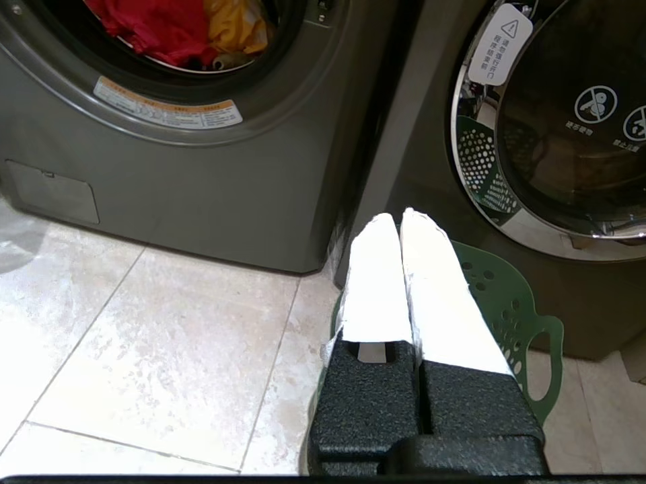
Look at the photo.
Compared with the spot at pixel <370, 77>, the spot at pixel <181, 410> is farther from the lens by 10 cm.
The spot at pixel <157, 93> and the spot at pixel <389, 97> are 39 cm apart.
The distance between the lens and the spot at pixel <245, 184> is 80 cm.
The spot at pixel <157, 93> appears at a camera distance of 74 cm.
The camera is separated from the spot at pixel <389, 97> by 66 cm.
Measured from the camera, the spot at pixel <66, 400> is 73 cm away.
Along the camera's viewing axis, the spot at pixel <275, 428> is 75 cm out.
